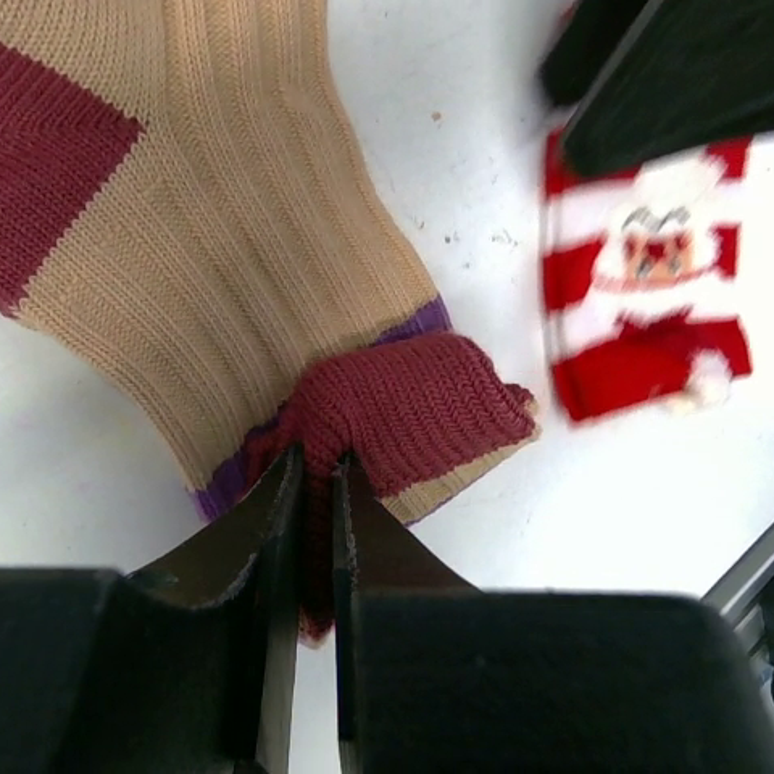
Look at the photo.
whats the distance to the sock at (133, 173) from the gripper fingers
It's 75 mm.
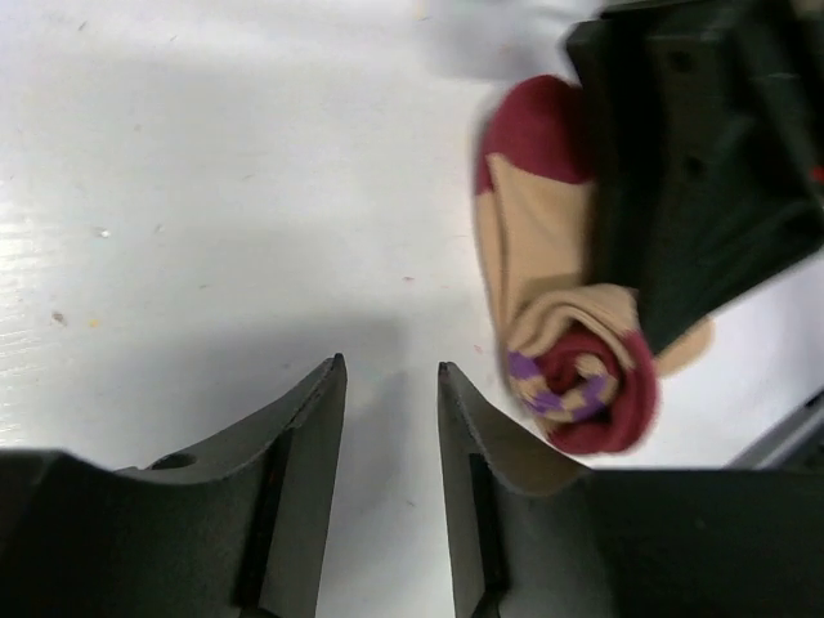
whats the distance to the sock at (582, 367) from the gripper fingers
It's 75 mm.
